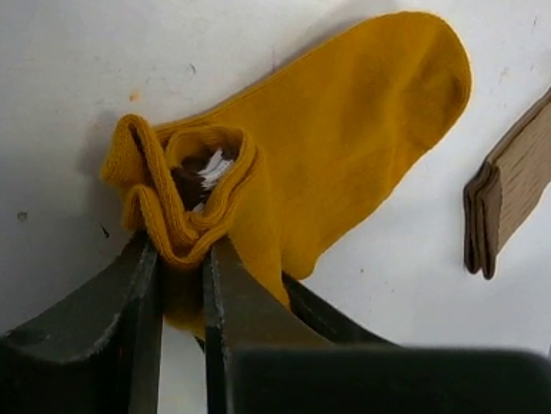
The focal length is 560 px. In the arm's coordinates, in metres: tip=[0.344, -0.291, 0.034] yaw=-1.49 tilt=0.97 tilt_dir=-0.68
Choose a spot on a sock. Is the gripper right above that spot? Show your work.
Sock: pixel (330, 130)
Spot straight below the gripper: (137, 216)
Gap right in the image ≈ 0.080 m
Gap up in the image ≈ 0.019 m
Image right, in the arm's axes = (cos(yaw), sin(yaw)) = (cos(-1.49), sin(-1.49)) = (0.081, -0.997)
Image up, in the arm's axes = (-sin(yaw), cos(yaw)) = (0.997, 0.081)
Move = gap right * image right + gap up * image up = 0.080 * (0.081, -0.997) + 0.019 * (0.997, 0.081) = (0.025, -0.078) m
New position = tip + move = (0.344, -0.291) + (0.025, -0.078) = (0.369, -0.369) m
Distance to move = sqrt(0.025^2 + (-0.078)^2) = 0.082 m
Lined up (within 0.02 m)? 0.082 >= 0.02, so no
